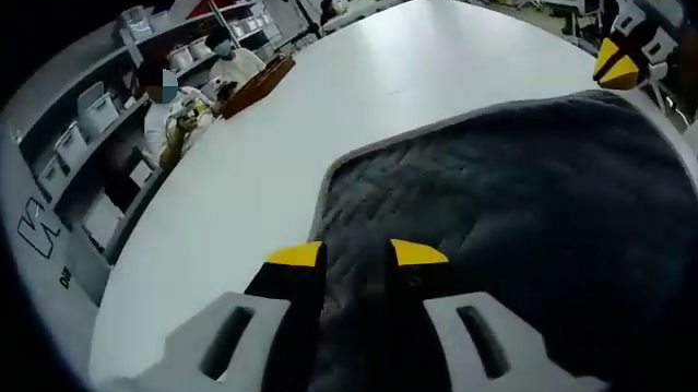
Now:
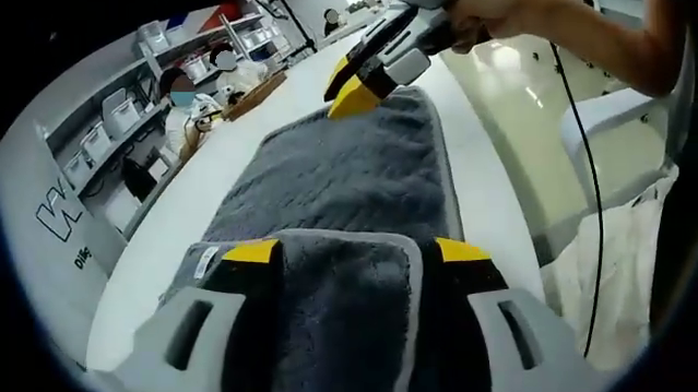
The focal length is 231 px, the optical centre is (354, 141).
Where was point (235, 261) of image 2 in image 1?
on the gripper
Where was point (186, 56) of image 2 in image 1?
[171, 45]
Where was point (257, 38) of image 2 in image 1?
[248, 26]
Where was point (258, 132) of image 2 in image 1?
[289, 146]
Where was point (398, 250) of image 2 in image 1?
out of view
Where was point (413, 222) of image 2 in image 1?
out of view
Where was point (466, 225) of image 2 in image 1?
out of view
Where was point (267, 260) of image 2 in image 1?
on the gripper
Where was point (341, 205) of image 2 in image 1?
out of view
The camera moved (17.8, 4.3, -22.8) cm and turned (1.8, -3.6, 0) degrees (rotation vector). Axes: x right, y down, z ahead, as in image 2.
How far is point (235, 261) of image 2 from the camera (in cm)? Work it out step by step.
In image 1: it moves with the camera, so can't triangulate
Estimated depth ≈ 8.0 cm
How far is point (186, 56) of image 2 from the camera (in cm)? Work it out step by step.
In image 1: (171, 45)
Lens distortion: too large to triangulate
Estimated depth ≈ 267.5 cm
